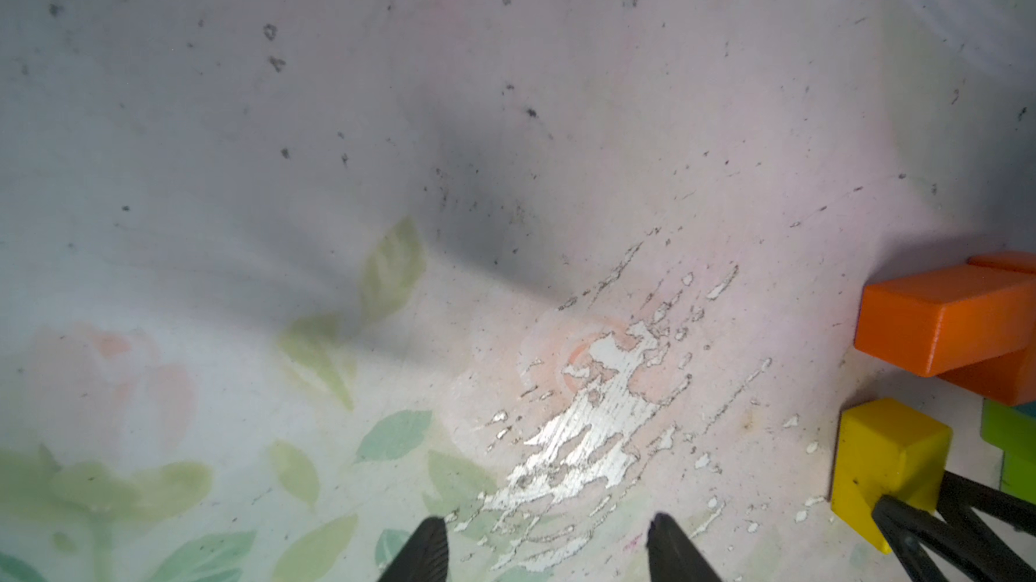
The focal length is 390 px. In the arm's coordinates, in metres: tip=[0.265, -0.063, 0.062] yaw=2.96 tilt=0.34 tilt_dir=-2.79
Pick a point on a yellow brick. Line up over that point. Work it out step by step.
Yellow brick: at (893, 445)
Going straight down, the gripper lands at: (509, 401)
Error right in the picture ≈ 0.162 m
Error up in the picture ≈ -0.033 m
Picture right, in the arm's axes = (cos(yaw), sin(yaw)) = (cos(2.96), sin(2.96)) = (-0.984, 0.181)
Picture up, in the arm's axes = (-sin(yaw), cos(yaw)) = (-0.181, -0.984)
Move = error right × picture right + error up × picture up = 0.162 × (-0.984, 0.181) + (-0.033) × (-0.181, -0.984) = (-0.153, 0.062) m
Target = tip + move = (0.265, -0.063) + (-0.153, 0.062) = (0.112, -0.001) m
Length of the move = √((-0.153)² + 0.062²) = 0.165 m
Lined up before moving (within 0.02 m)? 0.165 ≥ 0.02, so no
